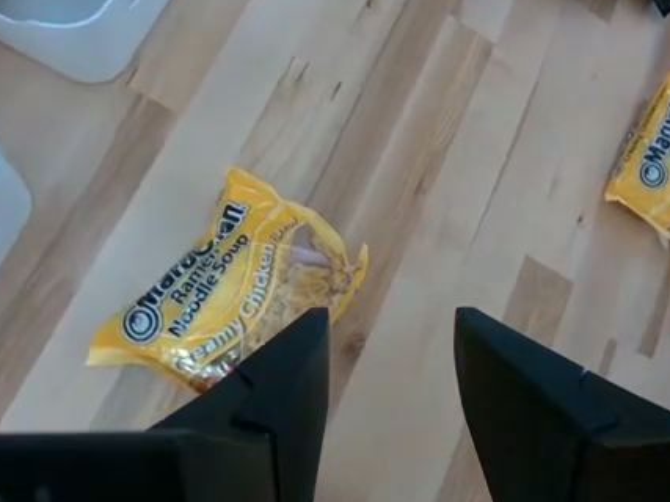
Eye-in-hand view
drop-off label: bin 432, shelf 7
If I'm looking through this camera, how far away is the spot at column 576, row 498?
6.1 centimeters
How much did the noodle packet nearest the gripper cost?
The photo doesn't show what it cost, so I can't tell.
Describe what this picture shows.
Two black gripper fingers are above a wooden surface with two yellow packets of noodle soup, one of them cut off at the right edge, and parts of some pale, whitish items at the left.
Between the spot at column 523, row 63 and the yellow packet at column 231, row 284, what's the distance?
29.3 centimeters
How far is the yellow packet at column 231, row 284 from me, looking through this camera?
29.4 centimeters
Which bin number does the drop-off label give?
The label gives bin 432.
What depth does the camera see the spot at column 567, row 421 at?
6.2 centimeters
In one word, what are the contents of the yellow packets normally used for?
Eating
